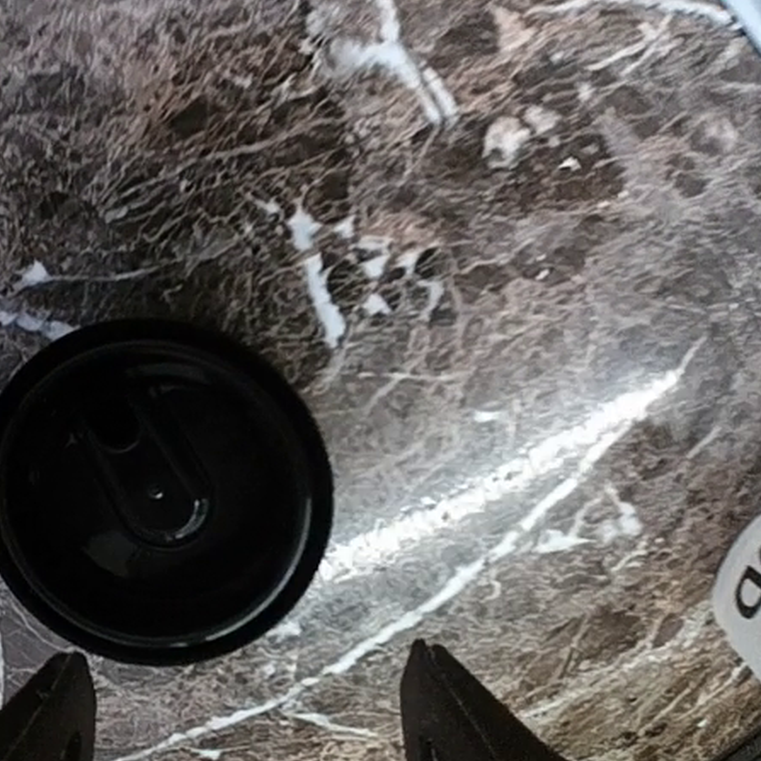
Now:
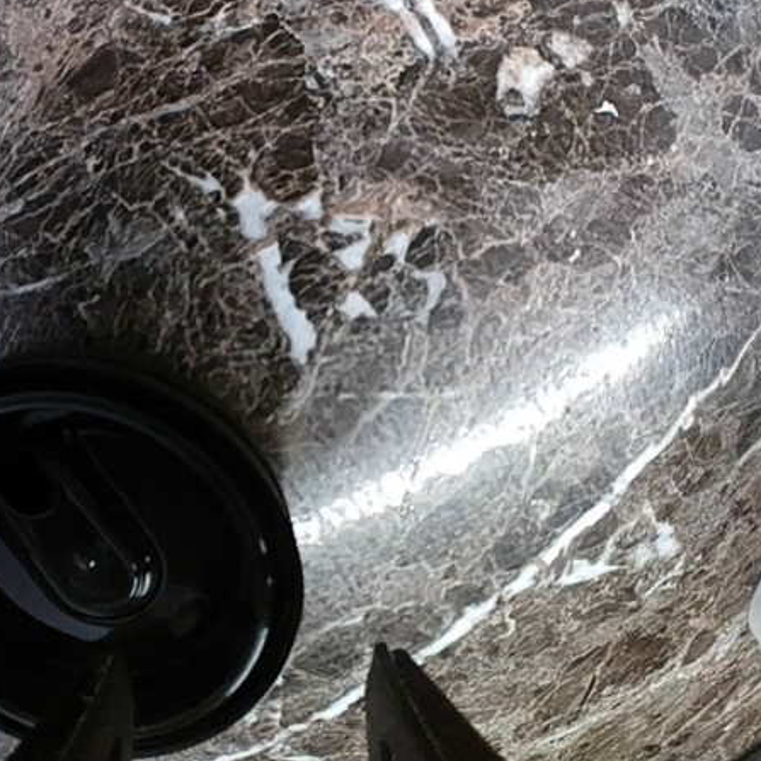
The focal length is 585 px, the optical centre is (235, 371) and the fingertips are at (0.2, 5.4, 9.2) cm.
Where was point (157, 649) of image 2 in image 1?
[203, 574]
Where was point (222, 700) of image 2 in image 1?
[254, 614]
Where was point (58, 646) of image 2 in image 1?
[116, 575]
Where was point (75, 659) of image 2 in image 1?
[130, 586]
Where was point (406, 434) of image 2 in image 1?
[410, 408]
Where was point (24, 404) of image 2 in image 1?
[134, 349]
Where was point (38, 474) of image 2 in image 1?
[127, 413]
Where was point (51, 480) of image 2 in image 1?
[137, 420]
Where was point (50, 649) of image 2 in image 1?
[108, 577]
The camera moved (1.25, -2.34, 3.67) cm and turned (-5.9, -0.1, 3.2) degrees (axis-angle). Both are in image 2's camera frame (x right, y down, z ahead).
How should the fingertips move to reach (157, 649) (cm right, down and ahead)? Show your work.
Same point in image 1: (203, 574)
Lens distortion: too large to triangulate
Estimated depth ≈ 12.4 cm
Right of the camera ≈ -1.8 cm
Down from the camera ≈ 6.4 cm
Offset = (right, down, depth) − fingertips = (-1.8, 6.4, 12.4) − (0.2, 5.4, 9.2) = (-2.0, 1.0, 3.2) cm
Between the fingers? no
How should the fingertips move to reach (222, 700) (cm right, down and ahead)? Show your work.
Same point in image 1: (254, 614)
Lens distortion: too large to triangulate
Estimated depth ≈ 10.7 cm
Right of the camera ≈ -0.3 cm
Down from the camera ≈ 6.7 cm
Offset = (right, down, depth) − fingertips = (-0.3, 6.7, 10.7) − (0.2, 5.4, 9.2) = (-0.5, 1.3, 1.5) cm
Between the fingers? maybe
